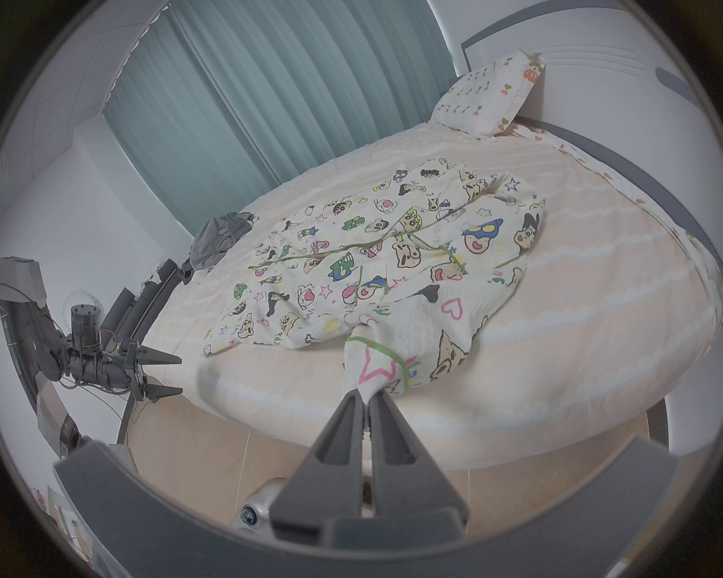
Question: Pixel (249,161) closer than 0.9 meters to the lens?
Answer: Nope.

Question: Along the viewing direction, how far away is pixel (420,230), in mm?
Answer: Roughly 290 millimeters.

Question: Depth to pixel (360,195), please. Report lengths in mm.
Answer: Somewhere near 448 millimeters.

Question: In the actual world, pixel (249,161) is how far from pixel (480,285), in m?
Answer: approx 2.046 meters

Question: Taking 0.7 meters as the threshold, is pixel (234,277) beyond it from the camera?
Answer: Nope.

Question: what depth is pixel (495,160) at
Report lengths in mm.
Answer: I'd say 371 millimeters.

